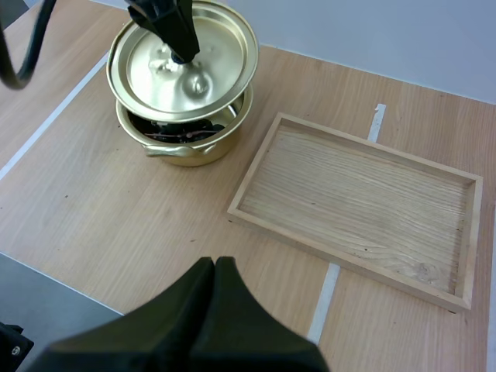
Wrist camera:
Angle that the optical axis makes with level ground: 62 degrees
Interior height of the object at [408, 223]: 16 mm
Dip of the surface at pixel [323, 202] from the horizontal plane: 1 degree
